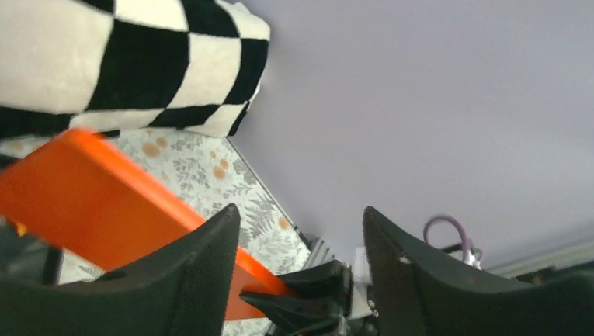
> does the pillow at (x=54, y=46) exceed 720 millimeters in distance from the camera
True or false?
false
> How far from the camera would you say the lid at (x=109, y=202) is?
300 millimeters
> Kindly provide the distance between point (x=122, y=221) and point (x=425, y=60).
719 millimeters
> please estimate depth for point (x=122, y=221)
317 millimeters
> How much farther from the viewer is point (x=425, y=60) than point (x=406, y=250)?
683 millimeters
